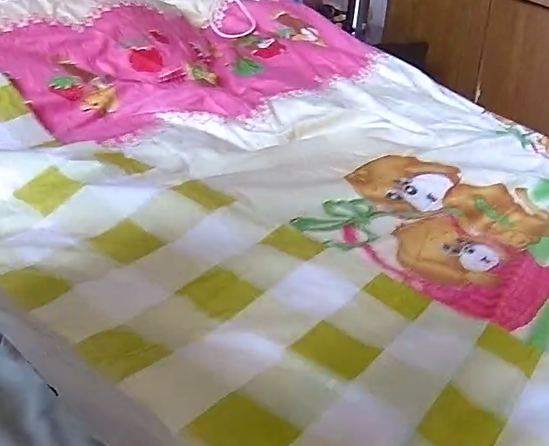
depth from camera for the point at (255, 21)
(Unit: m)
I'd say 1.202m.
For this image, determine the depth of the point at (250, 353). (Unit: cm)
Depth: 41.3cm.
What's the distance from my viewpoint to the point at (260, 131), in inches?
The depth is 32.5in.
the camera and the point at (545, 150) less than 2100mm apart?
Yes
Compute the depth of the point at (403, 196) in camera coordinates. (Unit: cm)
Close to 69.7cm.
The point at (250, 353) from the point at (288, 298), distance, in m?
0.079m
